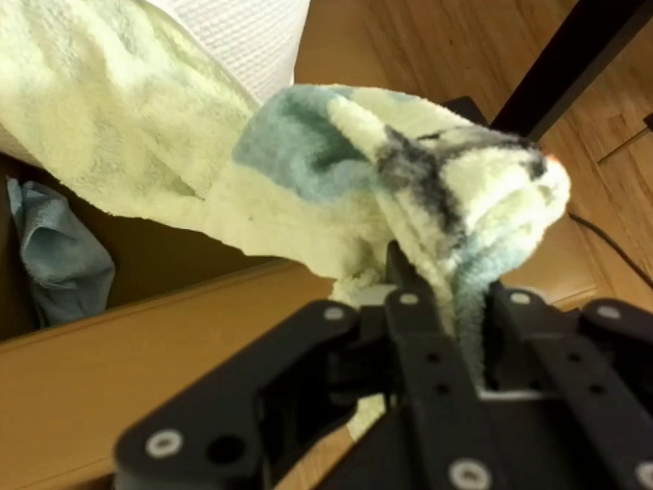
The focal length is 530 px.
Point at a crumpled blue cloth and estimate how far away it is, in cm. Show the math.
Pixel: (64, 254)
Endpoints: (19, 256), (94, 234)
Apparent size = √((94 − 19)² + (256 − 234)²) = 78 px
Actual size ≈ 9.0 cm
Depth = focal length × actual size / apparent size = 530 × 9.0 / 78 = 61.2 cm
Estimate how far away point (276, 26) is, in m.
0.455
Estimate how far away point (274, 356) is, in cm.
10.5
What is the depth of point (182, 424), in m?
0.087
